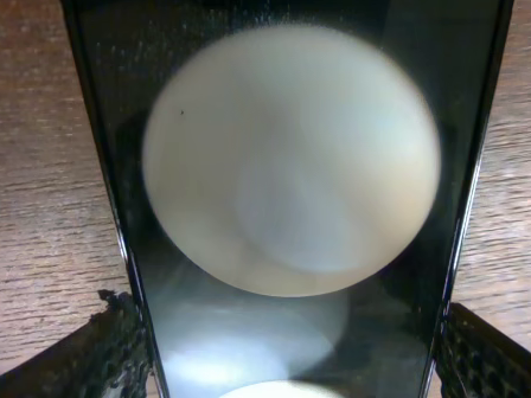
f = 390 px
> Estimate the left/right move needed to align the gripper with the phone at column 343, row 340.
Right: 1.2 centimeters
